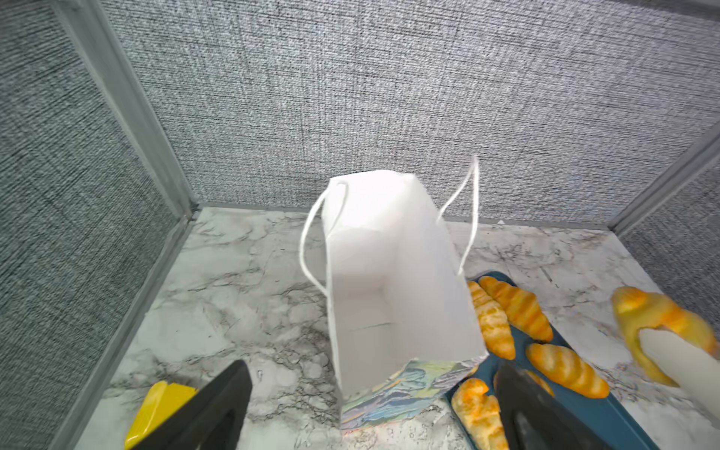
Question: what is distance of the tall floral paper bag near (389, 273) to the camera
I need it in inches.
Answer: 17.9

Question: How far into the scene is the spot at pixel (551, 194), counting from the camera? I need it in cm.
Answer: 67.8

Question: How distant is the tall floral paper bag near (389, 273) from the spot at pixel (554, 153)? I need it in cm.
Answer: 49.1

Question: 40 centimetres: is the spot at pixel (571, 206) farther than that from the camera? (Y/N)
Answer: Y

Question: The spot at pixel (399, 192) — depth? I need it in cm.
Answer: 34.0

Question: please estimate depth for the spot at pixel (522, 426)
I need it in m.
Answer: 0.075

